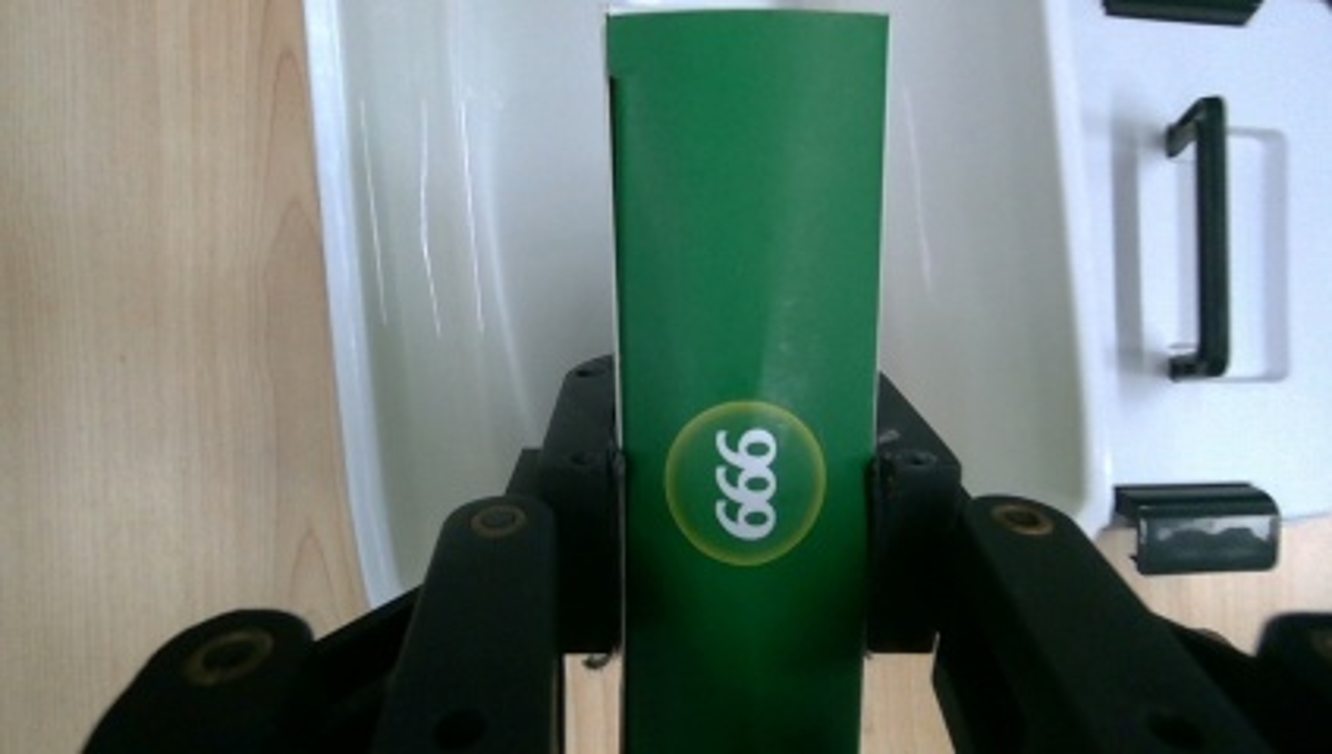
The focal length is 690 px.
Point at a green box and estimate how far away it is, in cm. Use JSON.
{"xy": [749, 284], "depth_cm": 7.5}
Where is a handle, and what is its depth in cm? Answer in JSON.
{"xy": [1201, 237], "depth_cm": 25.0}
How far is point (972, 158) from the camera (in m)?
0.286
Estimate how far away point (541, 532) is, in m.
0.071
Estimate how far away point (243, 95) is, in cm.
26.2
